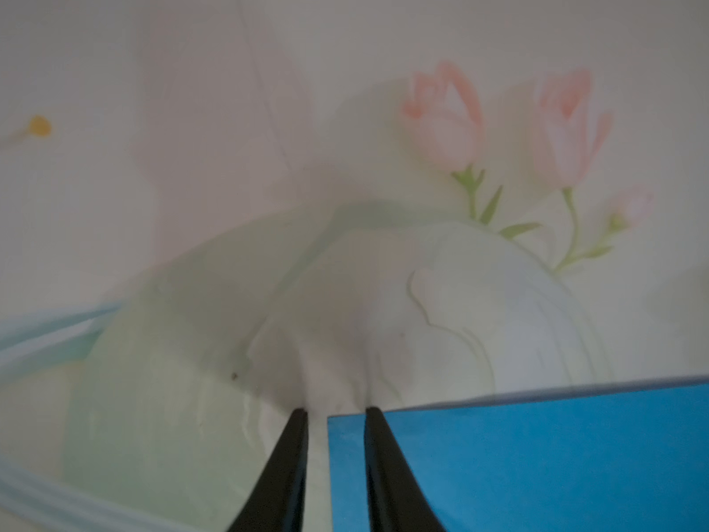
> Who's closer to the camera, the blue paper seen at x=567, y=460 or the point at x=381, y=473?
the point at x=381, y=473
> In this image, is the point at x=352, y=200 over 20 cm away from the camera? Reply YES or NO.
NO
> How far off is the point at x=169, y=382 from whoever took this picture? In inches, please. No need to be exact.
4 in
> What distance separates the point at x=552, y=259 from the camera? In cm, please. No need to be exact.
9 cm
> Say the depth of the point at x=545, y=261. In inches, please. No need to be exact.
4 in
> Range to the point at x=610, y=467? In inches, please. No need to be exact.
5 in
